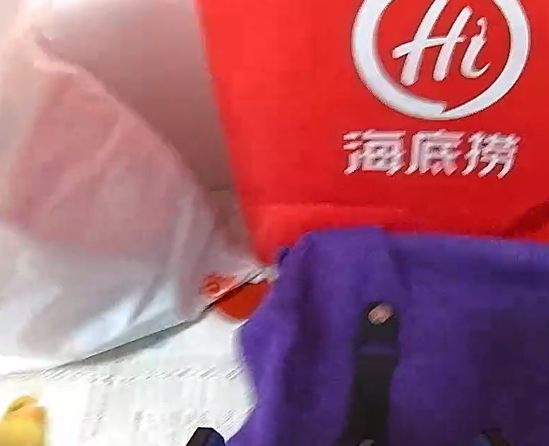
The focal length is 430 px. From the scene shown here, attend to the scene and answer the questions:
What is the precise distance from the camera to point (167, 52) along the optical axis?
11.91 inches

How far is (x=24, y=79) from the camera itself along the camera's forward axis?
152 mm

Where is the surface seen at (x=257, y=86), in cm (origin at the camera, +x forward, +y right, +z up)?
(21.3, -1.0, 7.0)

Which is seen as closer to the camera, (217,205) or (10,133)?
(10,133)

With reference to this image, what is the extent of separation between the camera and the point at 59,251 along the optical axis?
7.19 inches

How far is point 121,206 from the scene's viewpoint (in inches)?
8.35

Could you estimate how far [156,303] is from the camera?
242 millimetres

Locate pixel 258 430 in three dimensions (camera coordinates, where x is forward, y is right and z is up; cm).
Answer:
(17.5, -0.9, -9.1)

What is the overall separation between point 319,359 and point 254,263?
0.10m

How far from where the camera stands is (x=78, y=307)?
0.21 metres

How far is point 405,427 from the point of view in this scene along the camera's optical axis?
19.5 cm

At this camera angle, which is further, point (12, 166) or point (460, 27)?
point (460, 27)

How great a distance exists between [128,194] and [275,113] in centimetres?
8.5

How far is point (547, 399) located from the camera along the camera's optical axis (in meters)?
0.19

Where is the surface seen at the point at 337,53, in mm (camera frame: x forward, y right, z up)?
(196, 27, 83)

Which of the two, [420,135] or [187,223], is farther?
[187,223]

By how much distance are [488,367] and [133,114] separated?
0.809 feet

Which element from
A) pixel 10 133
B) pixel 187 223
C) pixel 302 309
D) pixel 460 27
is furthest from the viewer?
pixel 187 223

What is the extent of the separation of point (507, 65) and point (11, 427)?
35.9 cm

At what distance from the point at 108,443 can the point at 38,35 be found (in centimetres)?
21.7

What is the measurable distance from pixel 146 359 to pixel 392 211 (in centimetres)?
17.7

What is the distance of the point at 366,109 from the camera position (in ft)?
0.70

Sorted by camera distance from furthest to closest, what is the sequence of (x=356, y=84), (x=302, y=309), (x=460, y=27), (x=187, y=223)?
(x=187, y=223) > (x=302, y=309) > (x=356, y=84) > (x=460, y=27)
